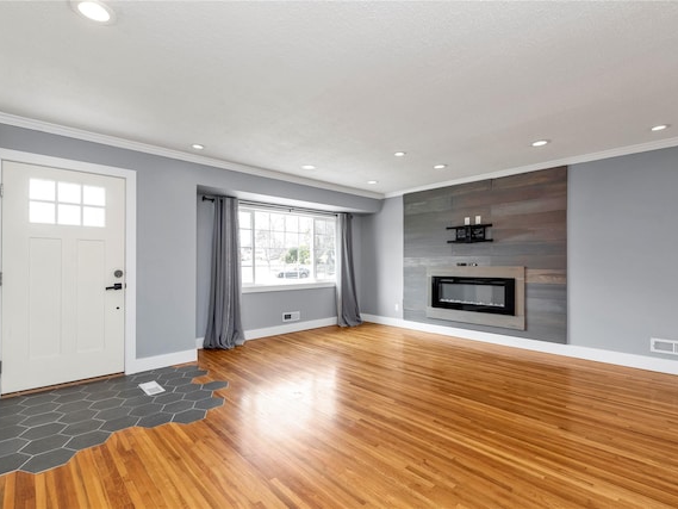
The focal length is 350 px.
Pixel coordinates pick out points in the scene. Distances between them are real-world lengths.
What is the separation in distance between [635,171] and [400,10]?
3868 millimetres

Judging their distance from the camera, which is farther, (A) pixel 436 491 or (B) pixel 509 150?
(B) pixel 509 150

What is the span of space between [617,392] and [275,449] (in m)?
3.20

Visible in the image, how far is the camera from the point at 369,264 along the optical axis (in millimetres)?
7074

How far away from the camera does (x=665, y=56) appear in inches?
86.5

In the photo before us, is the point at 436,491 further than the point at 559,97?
No

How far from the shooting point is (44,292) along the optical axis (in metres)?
3.30

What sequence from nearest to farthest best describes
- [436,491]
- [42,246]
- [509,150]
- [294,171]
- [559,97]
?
[436,491] < [559,97] < [42,246] < [509,150] < [294,171]

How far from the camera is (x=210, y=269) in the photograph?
16.8ft

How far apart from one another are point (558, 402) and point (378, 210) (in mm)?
4475

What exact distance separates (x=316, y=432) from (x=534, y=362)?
10.0 ft

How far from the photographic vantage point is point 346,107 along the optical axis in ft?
9.64

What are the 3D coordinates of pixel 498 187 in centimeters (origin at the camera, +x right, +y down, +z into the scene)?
(236, -99, 519)

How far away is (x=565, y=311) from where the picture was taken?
4.57 metres

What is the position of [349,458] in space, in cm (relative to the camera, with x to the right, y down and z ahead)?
(7, 129, 221)

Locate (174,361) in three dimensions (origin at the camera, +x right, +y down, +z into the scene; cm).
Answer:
(-193, 126, 410)

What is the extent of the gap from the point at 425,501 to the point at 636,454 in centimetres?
153

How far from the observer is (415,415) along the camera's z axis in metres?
2.83

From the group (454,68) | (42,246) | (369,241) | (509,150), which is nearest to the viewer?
(454,68)

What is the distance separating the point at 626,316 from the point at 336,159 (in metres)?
3.92

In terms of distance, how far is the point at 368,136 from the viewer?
3599 millimetres

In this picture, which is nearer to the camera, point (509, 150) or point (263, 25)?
point (263, 25)

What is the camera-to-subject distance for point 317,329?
6323 millimetres
